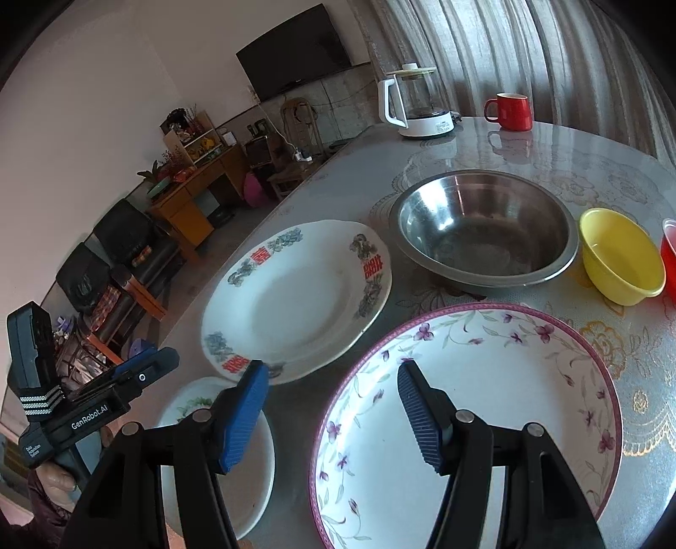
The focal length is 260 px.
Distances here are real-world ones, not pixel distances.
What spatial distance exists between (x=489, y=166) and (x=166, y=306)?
2602mm

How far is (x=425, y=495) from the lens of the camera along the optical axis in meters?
0.11

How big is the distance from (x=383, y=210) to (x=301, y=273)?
148mm

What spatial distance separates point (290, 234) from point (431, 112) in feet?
1.44

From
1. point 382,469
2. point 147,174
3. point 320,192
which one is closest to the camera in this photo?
point 382,469

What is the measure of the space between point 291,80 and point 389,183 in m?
2.03

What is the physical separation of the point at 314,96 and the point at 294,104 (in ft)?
0.65

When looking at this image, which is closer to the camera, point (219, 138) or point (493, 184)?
point (493, 184)

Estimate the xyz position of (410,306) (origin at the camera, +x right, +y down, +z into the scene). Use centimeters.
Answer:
(7.0, 1.0, 22.2)

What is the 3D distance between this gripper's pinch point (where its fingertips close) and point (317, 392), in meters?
0.08

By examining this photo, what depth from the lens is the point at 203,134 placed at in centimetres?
234.9

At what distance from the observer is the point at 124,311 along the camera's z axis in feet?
5.74

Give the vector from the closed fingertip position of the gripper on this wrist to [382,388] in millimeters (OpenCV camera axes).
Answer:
(34, 29, 42)

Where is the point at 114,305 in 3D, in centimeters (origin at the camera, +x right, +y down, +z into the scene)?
(-189.9, 9.7, 168.3)

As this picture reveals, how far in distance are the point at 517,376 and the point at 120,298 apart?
253.8cm

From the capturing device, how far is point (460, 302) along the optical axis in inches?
7.92

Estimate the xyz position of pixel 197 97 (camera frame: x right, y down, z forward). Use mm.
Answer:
(-1525, -2255, 2027)

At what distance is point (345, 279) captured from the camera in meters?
0.25

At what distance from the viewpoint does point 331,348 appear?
184mm

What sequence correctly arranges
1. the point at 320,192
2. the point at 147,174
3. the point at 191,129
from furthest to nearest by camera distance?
the point at 191,129, the point at 147,174, the point at 320,192

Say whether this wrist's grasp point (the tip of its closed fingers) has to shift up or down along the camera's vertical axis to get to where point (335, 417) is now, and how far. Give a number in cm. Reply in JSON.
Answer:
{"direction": "down", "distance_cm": 4.0}

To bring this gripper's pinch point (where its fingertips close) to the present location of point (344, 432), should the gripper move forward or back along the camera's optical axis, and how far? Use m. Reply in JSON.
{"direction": "forward", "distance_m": 0.021}

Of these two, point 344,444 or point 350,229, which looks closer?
point 344,444

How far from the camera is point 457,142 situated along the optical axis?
1.380 feet

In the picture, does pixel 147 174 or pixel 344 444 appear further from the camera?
pixel 147 174

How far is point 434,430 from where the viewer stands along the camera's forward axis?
6.8 centimetres

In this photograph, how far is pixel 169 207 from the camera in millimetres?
2031
